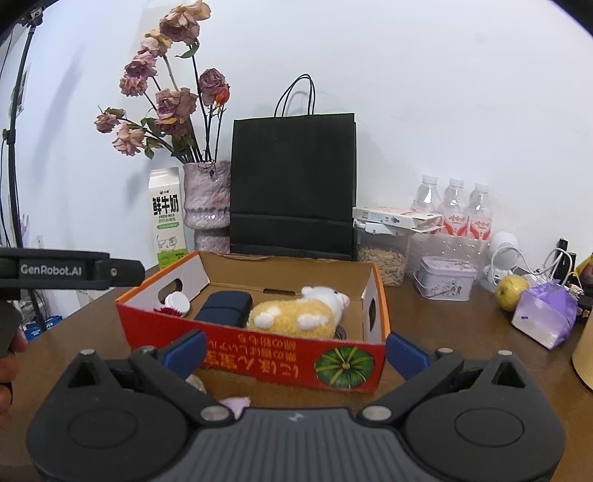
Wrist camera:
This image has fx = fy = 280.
> Tell me how far into the scene pixel (95, 205) sits, measured from the camera.
80.8 cm
> Camera distance of the yellow-and-white plush toy located at (297, 315)?
29.5 cm
> If I'm looking through this camera, how far away is pixel (454, 373)?
7.4 cm
> Quick one: depth of pixel (162, 88)?
59.7 cm
